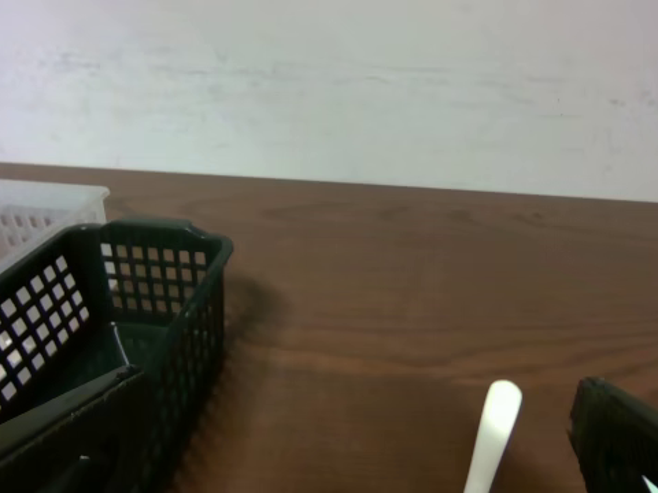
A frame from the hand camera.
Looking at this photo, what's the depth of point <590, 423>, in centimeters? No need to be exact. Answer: 8cm.
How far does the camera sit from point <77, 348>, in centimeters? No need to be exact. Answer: 34cm.
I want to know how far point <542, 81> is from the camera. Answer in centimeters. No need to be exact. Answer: 52cm.
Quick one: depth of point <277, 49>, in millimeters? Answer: 534mm.
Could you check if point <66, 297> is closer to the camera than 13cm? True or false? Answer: False.
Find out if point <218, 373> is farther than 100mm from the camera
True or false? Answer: True.
